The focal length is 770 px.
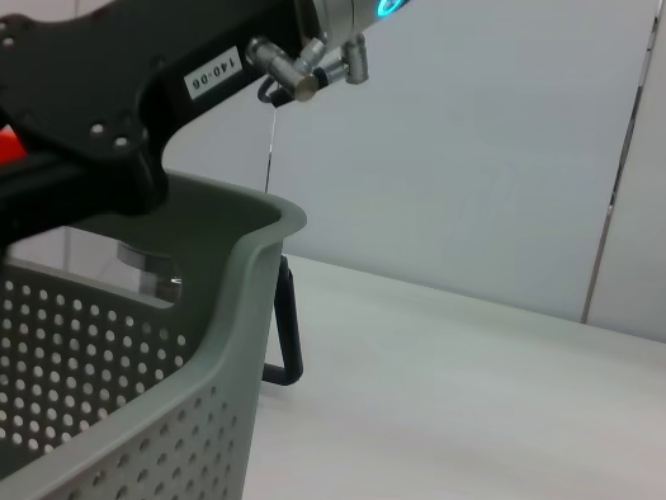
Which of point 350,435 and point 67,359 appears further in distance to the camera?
point 350,435

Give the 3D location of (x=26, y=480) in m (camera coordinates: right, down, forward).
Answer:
(-0.068, 0.051, 0.175)

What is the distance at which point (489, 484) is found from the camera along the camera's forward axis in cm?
49.1

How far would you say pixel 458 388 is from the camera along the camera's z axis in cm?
61.8

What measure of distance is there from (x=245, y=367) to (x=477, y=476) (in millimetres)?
267

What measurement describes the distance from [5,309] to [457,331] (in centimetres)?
45.2

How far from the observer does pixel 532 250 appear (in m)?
0.833

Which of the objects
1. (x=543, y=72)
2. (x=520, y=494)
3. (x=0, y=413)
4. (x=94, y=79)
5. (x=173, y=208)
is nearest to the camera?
(x=94, y=79)

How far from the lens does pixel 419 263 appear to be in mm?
880

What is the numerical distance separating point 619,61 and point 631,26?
35 mm

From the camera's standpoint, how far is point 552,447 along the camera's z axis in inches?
21.54

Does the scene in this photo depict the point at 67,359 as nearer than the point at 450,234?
Yes

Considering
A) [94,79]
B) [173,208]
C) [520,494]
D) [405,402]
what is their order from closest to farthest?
[94,79] < [173,208] < [520,494] < [405,402]

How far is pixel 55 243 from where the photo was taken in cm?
55.5

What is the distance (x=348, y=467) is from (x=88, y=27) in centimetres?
33.1

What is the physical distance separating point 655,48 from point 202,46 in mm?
637

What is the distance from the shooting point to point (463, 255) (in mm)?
861

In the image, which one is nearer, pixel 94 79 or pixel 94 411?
pixel 94 79

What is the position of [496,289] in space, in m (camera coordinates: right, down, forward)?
(0.181, 0.044, 0.856)

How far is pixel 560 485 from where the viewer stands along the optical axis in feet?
1.645

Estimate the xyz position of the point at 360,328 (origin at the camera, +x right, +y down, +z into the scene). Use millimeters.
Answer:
(26, 73, 718)

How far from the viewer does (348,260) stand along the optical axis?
0.909m

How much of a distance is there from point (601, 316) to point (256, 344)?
0.619m
